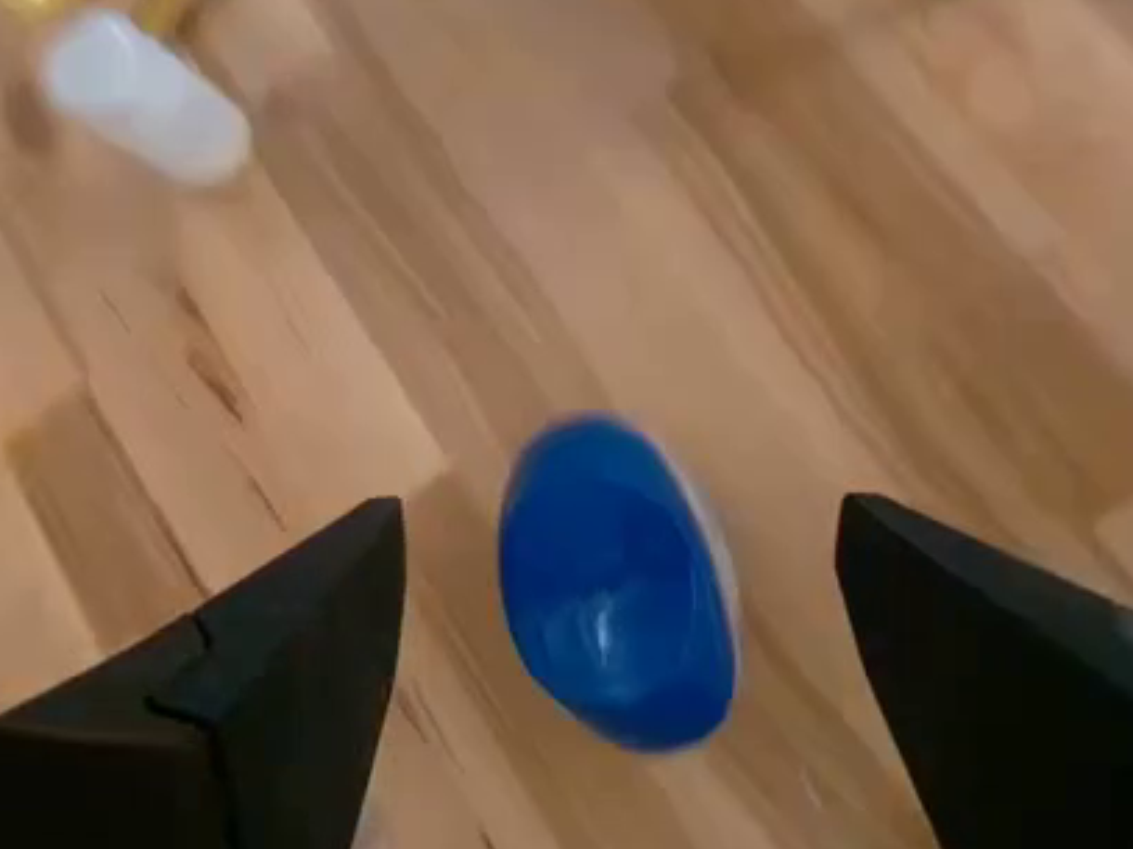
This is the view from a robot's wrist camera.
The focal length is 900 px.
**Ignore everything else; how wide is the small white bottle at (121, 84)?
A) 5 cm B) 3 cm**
B

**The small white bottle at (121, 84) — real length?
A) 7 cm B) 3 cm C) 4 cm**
A

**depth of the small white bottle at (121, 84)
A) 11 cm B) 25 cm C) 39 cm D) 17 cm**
B

